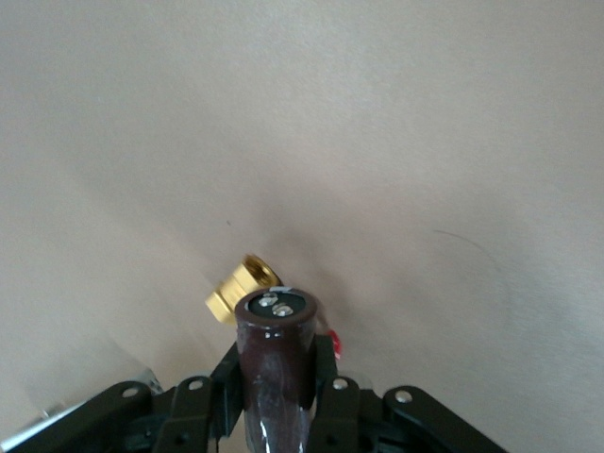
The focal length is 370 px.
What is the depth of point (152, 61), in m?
0.206
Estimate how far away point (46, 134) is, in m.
0.229
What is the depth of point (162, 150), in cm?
21.4
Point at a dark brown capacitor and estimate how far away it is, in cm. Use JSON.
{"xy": [276, 359], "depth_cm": 12.3}
